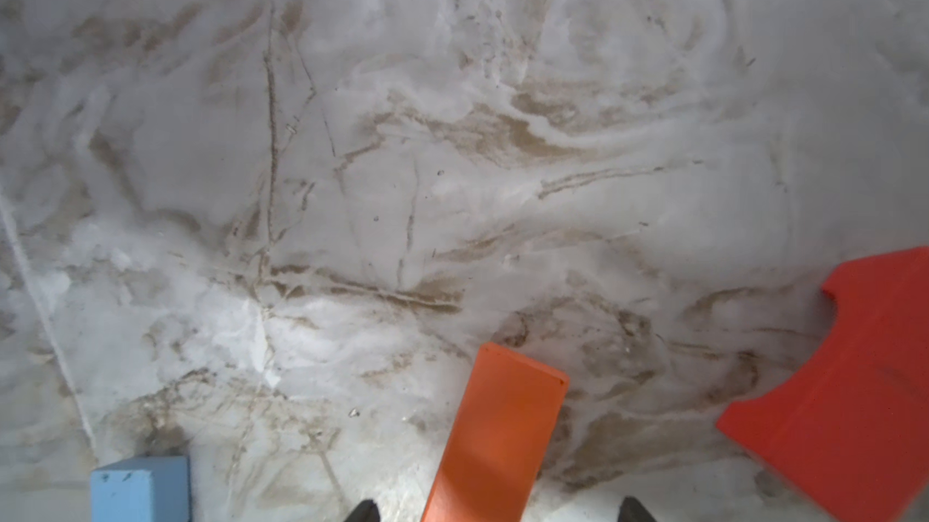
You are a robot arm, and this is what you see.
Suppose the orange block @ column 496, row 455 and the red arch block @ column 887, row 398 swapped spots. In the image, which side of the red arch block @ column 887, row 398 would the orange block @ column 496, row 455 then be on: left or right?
right
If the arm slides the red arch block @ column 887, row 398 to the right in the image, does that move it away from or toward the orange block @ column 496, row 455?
away from
